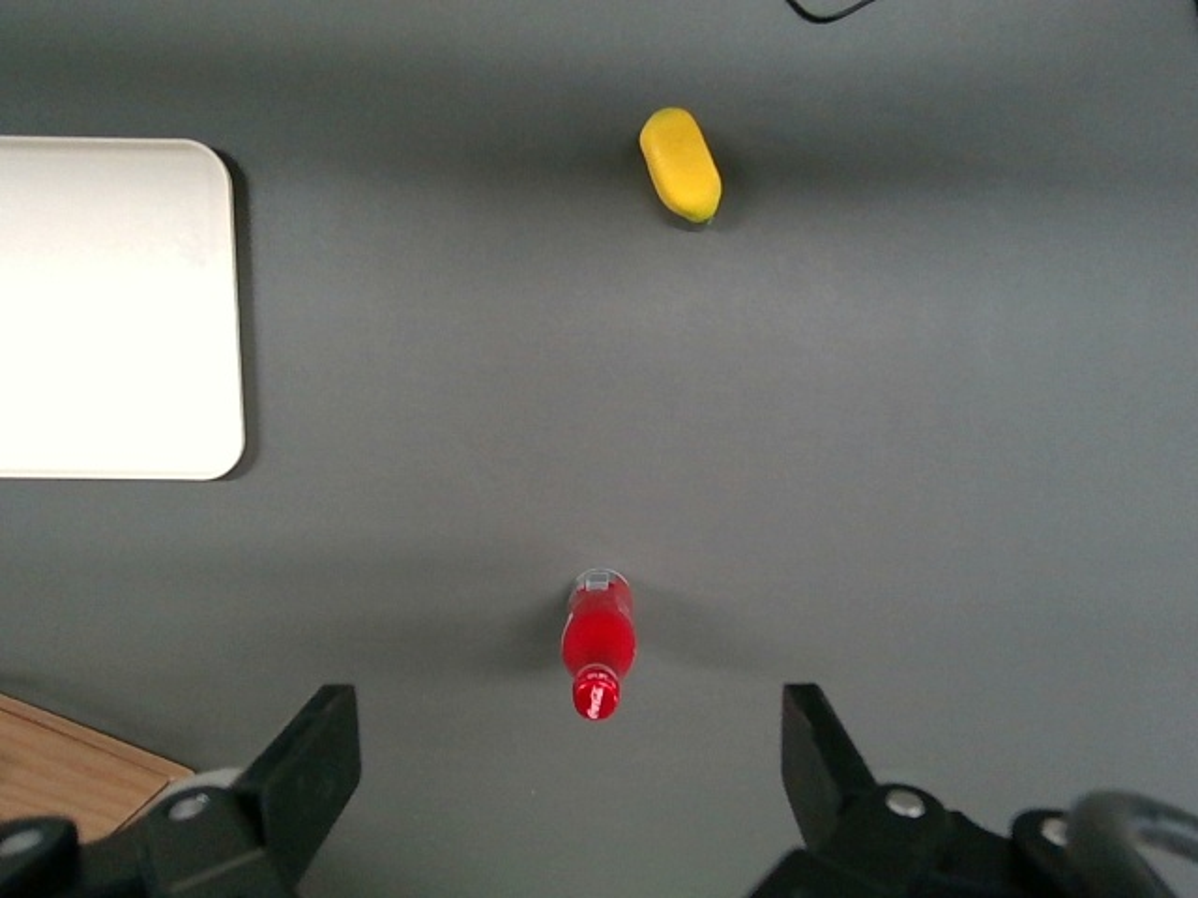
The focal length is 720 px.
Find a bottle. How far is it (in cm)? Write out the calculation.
Location: (596, 637)
Opposite edges: (562, 644), (635, 644)
Span in the image = 635 − 562 = 73 px
Actual span ≈ 5.2 cm
Depth = focal length × actual span ÷ span in the image = 720 × 5.2 ÷ 73 = 51.3 cm
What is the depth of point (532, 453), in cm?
59.2
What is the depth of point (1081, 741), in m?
0.628
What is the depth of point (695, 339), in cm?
58.2
